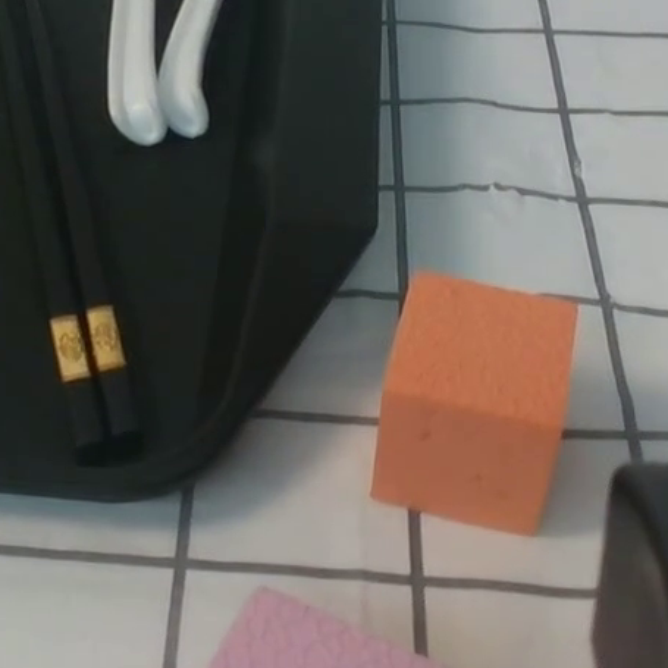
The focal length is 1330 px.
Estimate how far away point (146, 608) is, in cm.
26.9
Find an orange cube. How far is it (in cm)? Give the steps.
Position in the image: (474, 401)
Opposite edges: (450, 519), (498, 288)
Span in the image = √((498 − 450)² + (519 − 288)²) = 236 px
Actual span ≈ 5.0 cm
Distance = focal length × actual span / span in the image = 1330 × 5.0 / 236 = 28.2 cm
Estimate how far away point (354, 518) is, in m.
0.28
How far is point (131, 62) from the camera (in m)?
0.37
